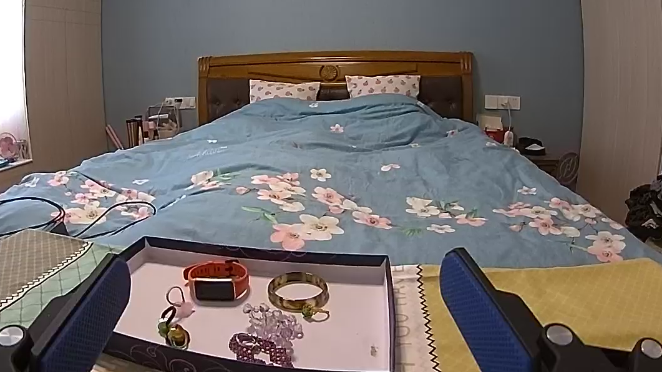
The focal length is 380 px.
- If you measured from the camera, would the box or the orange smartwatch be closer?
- The box
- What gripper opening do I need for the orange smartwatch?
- Around 6.6 cm
